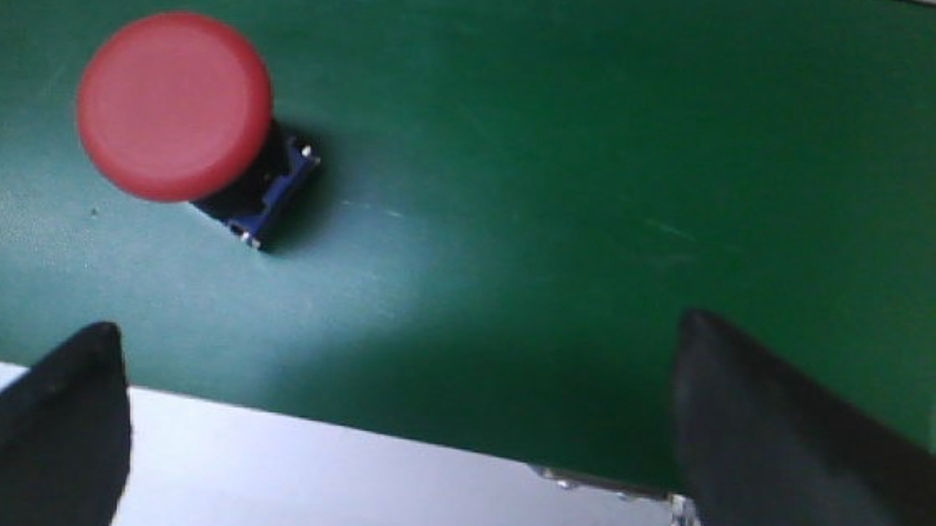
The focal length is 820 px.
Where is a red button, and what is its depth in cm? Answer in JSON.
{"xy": [174, 104], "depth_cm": 14.6}
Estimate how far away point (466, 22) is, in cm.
24.2
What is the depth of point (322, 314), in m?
0.222
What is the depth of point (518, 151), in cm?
23.4
